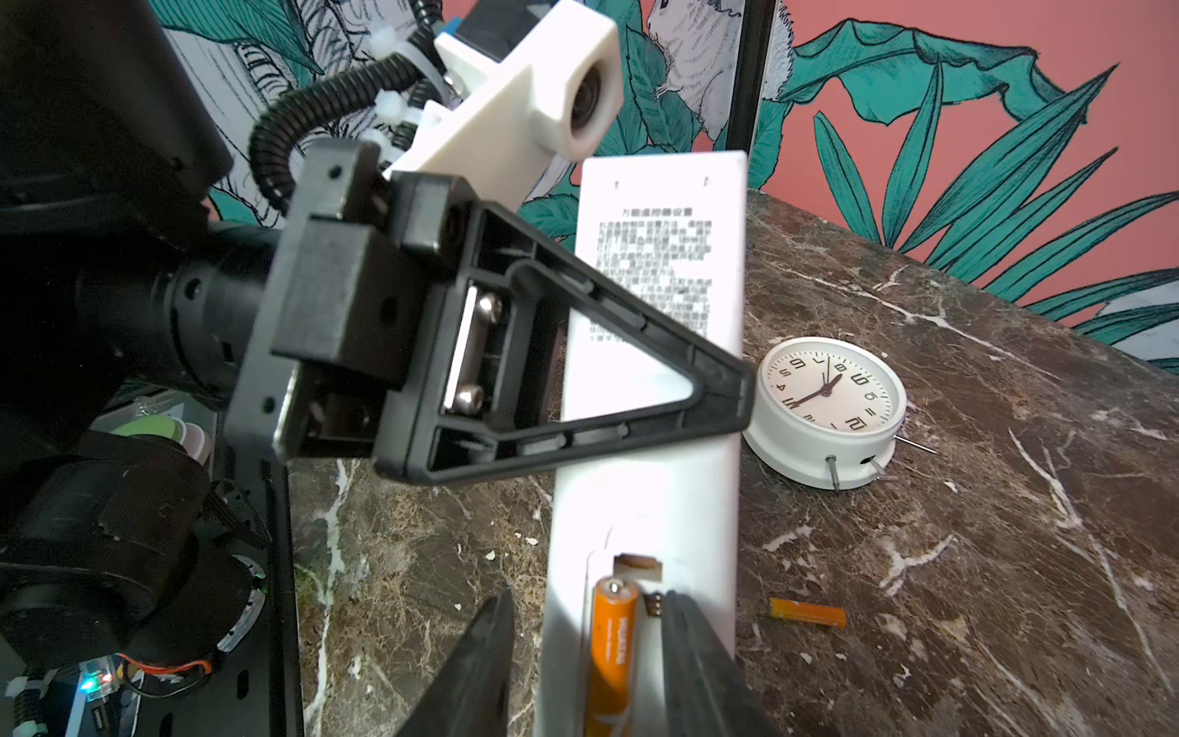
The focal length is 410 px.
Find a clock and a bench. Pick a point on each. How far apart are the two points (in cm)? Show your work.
Clock: pixel (830, 396), depth ≈ 32.0 cm
Bench: pixel (988, 510), depth ≈ 29.6 cm
Offset in the image plane ≈ 12.6 cm
Depth offset = 32.0 - 29.6 = 2.4 cm
Distance = √(offset in the image plane² + depth offset²) = √(12.6² + 2.4²) = 12.8 cm
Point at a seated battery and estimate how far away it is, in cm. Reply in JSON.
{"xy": [613, 657], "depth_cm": 9.4}
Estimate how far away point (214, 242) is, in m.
0.121
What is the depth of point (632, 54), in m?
0.532
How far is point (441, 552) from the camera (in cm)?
30.8
